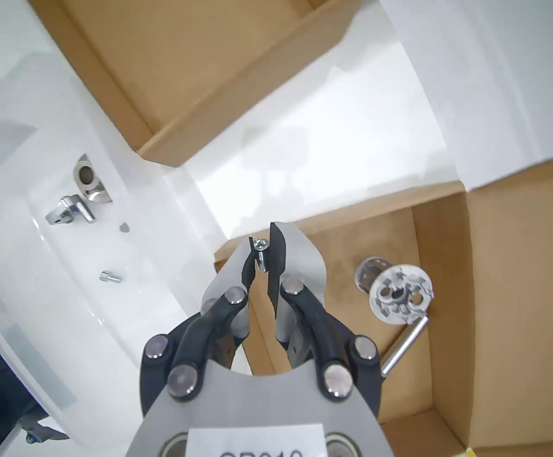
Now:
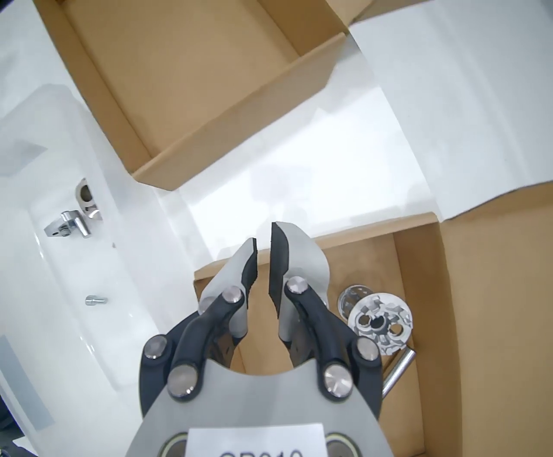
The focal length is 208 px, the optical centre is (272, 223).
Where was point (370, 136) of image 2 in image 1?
[390, 98]
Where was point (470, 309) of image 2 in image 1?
[491, 277]
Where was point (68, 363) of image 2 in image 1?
[87, 346]
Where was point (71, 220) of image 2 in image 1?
[73, 206]
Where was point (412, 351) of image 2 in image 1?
[425, 318]
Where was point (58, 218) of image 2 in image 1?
[59, 205]
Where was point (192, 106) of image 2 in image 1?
[192, 70]
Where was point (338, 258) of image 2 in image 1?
[354, 231]
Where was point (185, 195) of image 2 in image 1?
[192, 171]
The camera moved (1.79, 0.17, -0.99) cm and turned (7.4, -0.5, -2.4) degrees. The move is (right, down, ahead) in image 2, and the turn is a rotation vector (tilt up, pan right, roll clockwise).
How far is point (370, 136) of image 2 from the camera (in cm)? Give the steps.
In image 1: (390, 98)
Lens distortion: too large to triangulate
Estimated depth ≈ 23.0 cm
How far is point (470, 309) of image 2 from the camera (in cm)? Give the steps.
In image 1: (491, 277)
Lens distortion: too large to triangulate
Estimated depth ≈ 16.5 cm
